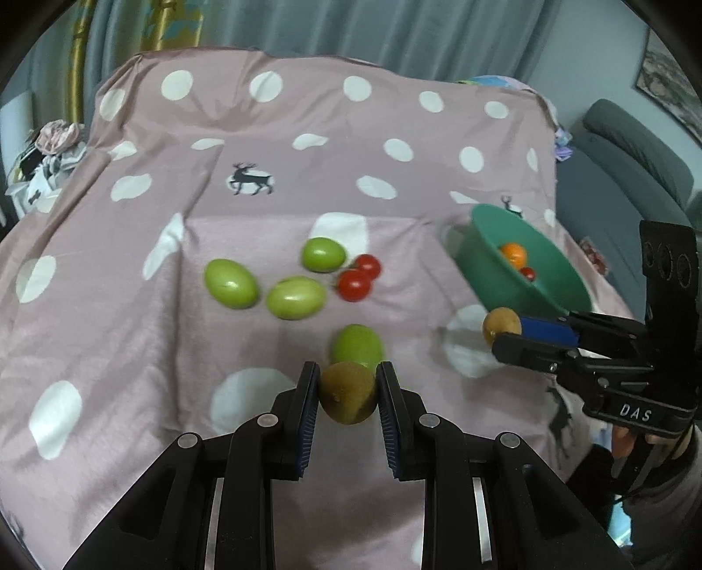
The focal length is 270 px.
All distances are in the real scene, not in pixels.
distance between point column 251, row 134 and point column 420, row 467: 22.9 in
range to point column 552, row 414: 8.4 in
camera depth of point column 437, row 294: 10.6 in
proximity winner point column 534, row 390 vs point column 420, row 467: point column 420, row 467
